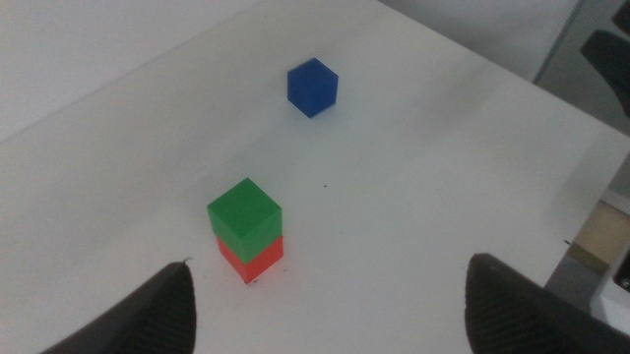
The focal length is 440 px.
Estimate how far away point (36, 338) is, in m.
0.435
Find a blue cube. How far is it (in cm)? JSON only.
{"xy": [311, 79], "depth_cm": 58.9}
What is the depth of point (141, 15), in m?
0.624
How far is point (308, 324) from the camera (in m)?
0.452
